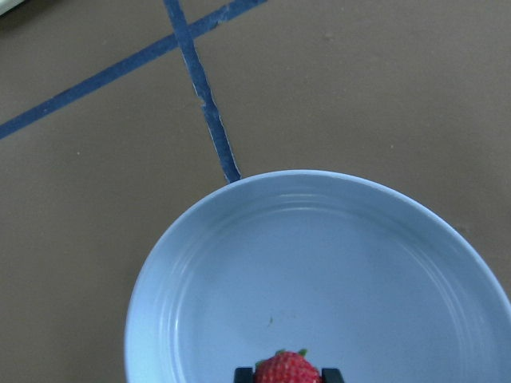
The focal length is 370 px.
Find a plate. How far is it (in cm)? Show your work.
Position in the image: (325, 262)
Opposite edges: (139, 276), (493, 276)
Size in the image = 493 - 139 = 354 px
True size ~ 17.7 cm
Depth = focal length * true size / size in the image = 370 * 17.7 / 354 = 18.5 cm
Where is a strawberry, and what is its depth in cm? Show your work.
Position in the image: (288, 367)
Opposite edges: (256, 366), (312, 366)
Size in the image = 312 - 256 = 56 px
True size ~ 2.2 cm
Depth = focal length * true size / size in the image = 370 * 2.2 / 56 = 14.5 cm
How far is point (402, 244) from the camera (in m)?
0.190
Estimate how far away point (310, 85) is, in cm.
21.0
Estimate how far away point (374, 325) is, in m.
0.197
